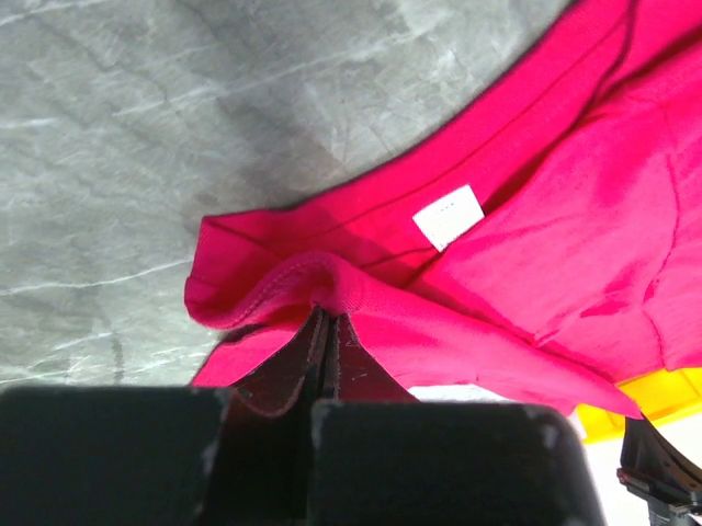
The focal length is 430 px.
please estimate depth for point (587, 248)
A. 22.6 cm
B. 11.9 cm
A

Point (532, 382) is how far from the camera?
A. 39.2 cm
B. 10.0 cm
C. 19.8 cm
A

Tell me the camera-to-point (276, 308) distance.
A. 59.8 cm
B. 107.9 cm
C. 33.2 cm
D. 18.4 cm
D

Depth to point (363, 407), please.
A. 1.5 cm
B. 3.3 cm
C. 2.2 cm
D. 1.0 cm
B

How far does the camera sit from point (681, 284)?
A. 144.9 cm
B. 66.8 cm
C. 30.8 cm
C

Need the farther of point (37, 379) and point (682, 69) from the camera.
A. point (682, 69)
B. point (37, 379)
B

